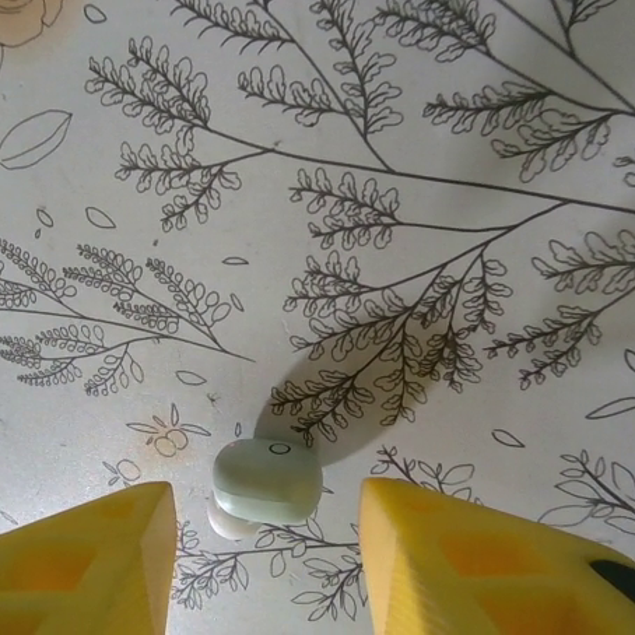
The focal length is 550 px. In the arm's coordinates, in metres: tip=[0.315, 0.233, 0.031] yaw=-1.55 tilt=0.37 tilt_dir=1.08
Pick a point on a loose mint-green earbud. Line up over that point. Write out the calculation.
Loose mint-green earbud: at (266, 484)
Where the gripper would land: (282, 480)
Offset right in the picture ≈ -0.002 m
Offset up in the picture ≈ -0.001 m
Picture right, in the arm's axes = (cos(yaw), sin(yaw)) = (cos(-1.55), sin(-1.55)) = (0.021, -1.000)
Picture up, in the arm's axes = (-sin(yaw), cos(yaw)) = (1.000, 0.021)
Move = offset right · picture right + offset up · picture up = -0.002 · (0.021, -1.000) + (-0.001) · (1.000, 0.021) = (-0.001, 0.002) m
Target = tip + move = (0.315, 0.233) + (-0.001, 0.002) = (0.314, 0.235) m
Length of the move = √((-0.001)² + 0.002²) = 0.002 m
Already lined up (within 0.02 m)? 0.002 < 0.02, so yes
